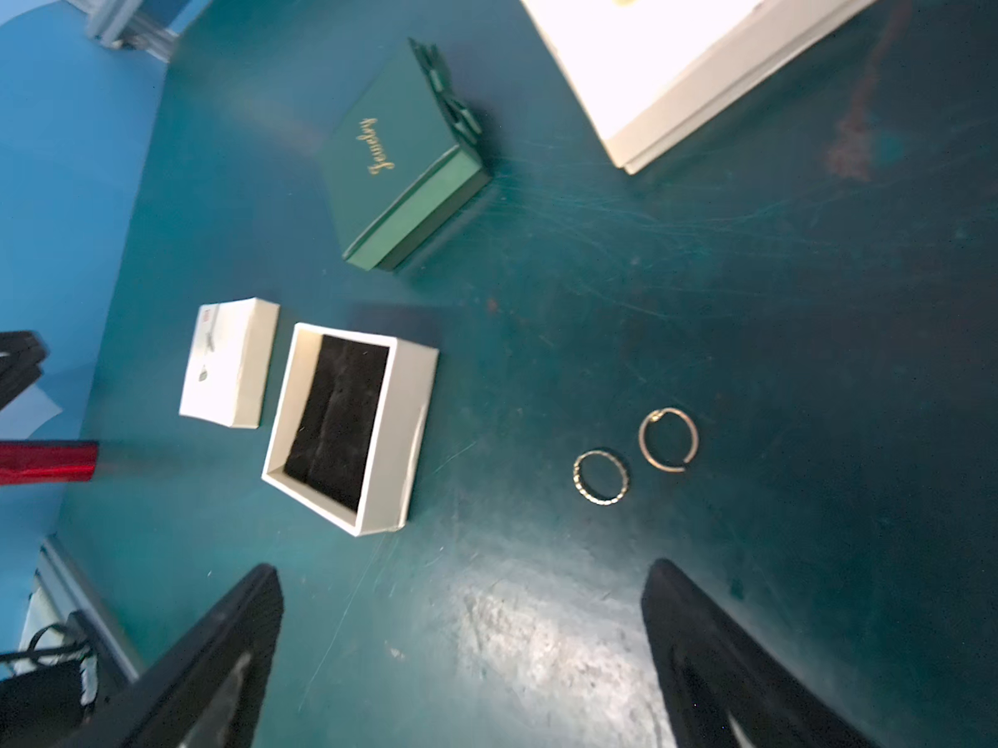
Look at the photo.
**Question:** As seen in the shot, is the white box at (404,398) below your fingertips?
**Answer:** No.

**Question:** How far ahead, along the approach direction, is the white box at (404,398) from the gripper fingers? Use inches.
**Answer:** About 4.4 inches.

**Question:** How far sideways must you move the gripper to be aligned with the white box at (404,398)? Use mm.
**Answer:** Left: 28 millimeters.

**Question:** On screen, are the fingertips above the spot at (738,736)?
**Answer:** Yes.

